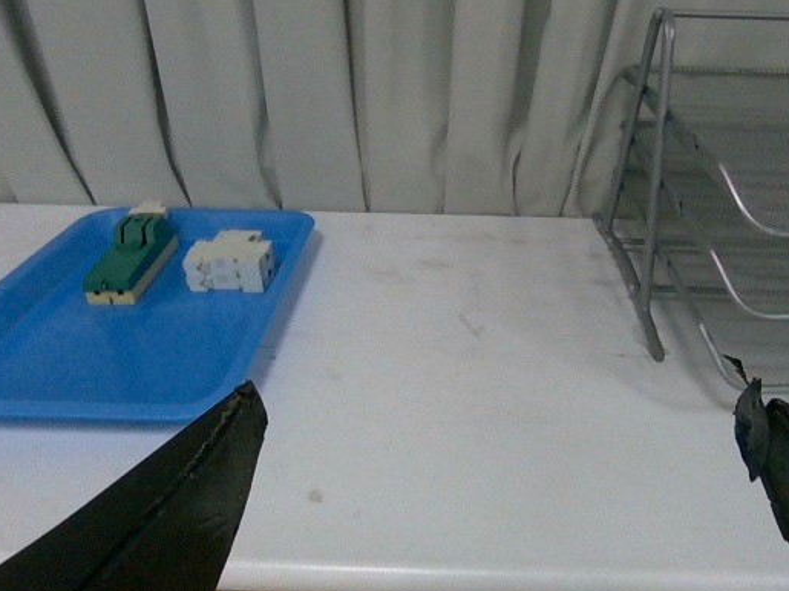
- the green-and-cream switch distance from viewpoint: 0.630 m.
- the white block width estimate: 0.090 m.
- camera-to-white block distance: 0.615 m.
